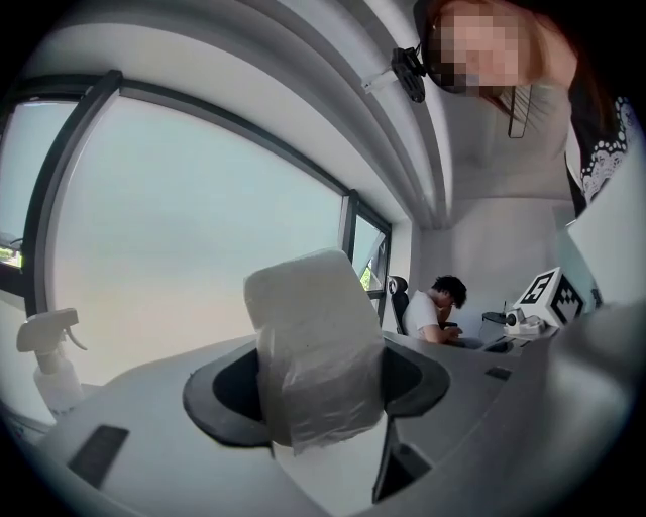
distant one of the seated person seen at column 437, row 308, point column 424, row 267: Point column 424, row 267.
estimated depth of point column 192, row 341: 485 mm.
point column 436, row 259 z distance from camera: 2082 mm.
